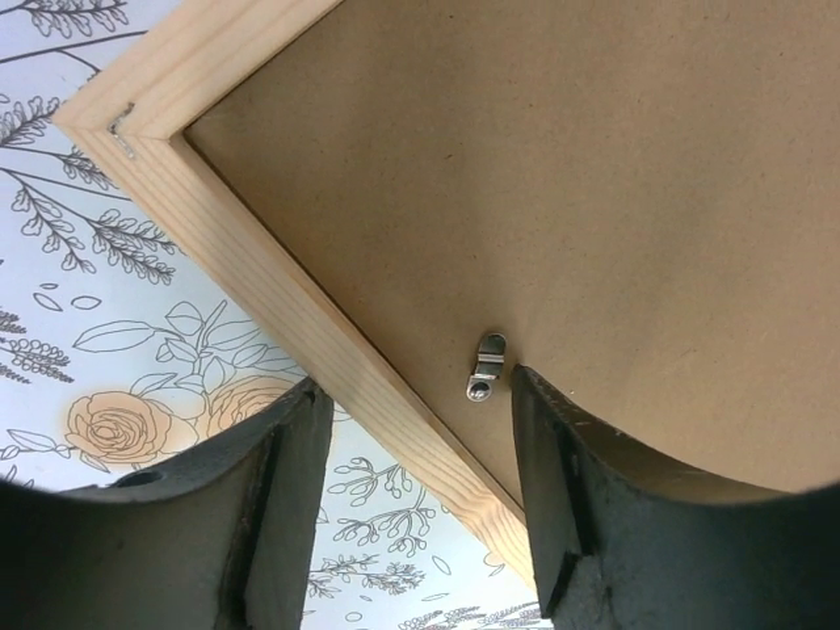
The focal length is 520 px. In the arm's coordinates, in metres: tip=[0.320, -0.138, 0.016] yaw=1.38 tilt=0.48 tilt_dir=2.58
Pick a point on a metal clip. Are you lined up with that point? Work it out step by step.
Metal clip: at (491, 348)
Going straight down, the gripper lands at: (420, 384)
Error right in the image ≈ 0.020 m
Error up in the image ≈ 0.011 m
Image right, in the arm's axes = (cos(yaw), sin(yaw)) = (cos(1.38), sin(1.38)) = (0.190, 0.982)
Image up, in the arm's axes = (-sin(yaw), cos(yaw)) = (-0.982, 0.190)
Move = error right × image right + error up × image up = 0.020 × (0.190, 0.982) + 0.011 × (-0.982, 0.190) = (-0.007, 0.022) m
Goal = tip + move = (0.320, -0.138) + (-0.007, 0.022) = (0.313, -0.116) m
Length of the move = √((-0.007)² + 0.022²) = 0.023 m
Lined up (within 0.02 m)? 0.023 ≥ 0.02, so no
